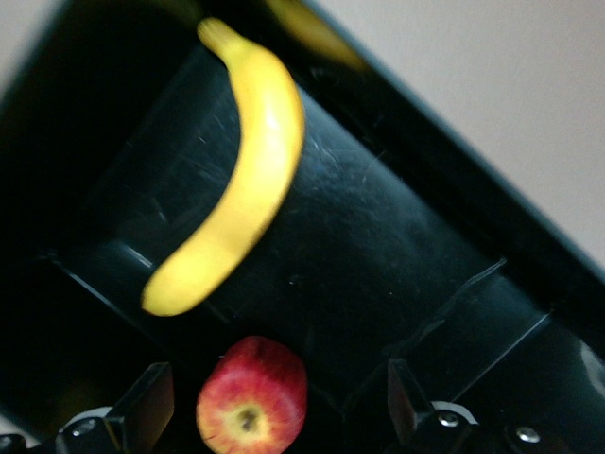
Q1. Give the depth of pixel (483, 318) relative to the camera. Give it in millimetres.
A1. ~269 mm.

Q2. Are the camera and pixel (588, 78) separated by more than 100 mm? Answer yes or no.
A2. Yes.

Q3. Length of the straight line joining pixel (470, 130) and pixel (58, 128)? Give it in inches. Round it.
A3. ~10 in.

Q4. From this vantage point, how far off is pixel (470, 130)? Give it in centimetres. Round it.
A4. ~24 cm.

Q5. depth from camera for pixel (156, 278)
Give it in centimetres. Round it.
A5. ~24 cm.

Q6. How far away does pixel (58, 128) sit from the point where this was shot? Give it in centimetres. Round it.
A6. ~19 cm.

